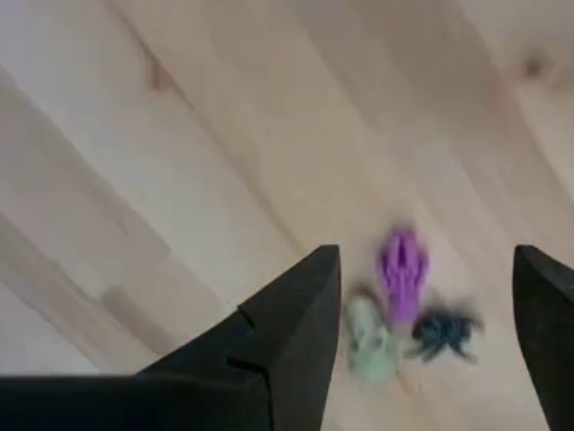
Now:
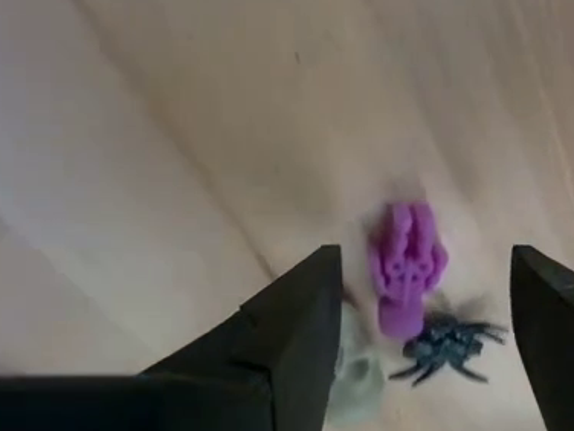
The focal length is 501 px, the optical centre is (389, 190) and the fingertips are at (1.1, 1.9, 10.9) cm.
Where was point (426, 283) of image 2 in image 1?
[416, 283]
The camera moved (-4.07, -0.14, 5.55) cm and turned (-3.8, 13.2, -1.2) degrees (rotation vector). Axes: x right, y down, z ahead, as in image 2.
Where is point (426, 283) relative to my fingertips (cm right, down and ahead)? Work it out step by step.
Match in image 1: (416, 283)
Lens distortion: small
Without the rotation = (416, 283) rotated by (3.8, -13.2, 1.2) degrees = (298, 249)
Disparity in x = 298 - 426 = -128 px
Pixels from centre = 298 - 389 = -91 px
Depth = (focal length * move right - pixels from centre * move ahead) / disparity = (501 * (-4.07) - (-91) * 5.55) / (-128) = (-2039.07 - (-505.05)) / (-128) = -1534.02 / (-128) = 12.0 cm
Right of the camera = (x - centre x) * depth / focal length = (426 - 389) * 12.0 / 501 = 0.9 cm
Down from the camera = (y - centre y) * depth / focal length = (283 - 190) * 12.0 / 501 = 2.2 cm
From the fingertips = (right, down, depth) - fingertips = (0.9, 2.2, 12.0) - (1.1, 1.9, 10.9) = (-0.2, 0.3, 1.1) cm
If I closed now, would that point be between the fingertips? maybe
